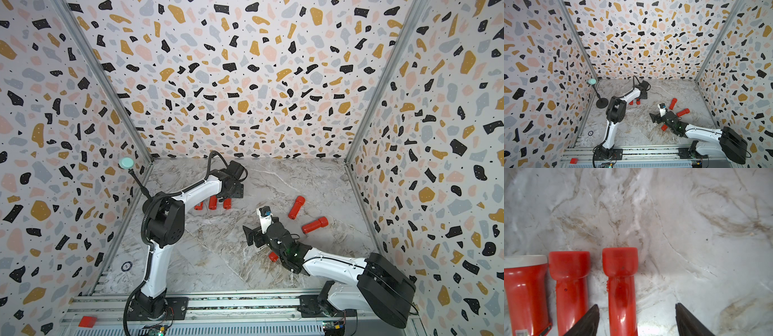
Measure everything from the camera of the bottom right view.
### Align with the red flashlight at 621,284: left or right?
left

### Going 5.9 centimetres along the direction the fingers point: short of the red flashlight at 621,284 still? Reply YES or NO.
NO

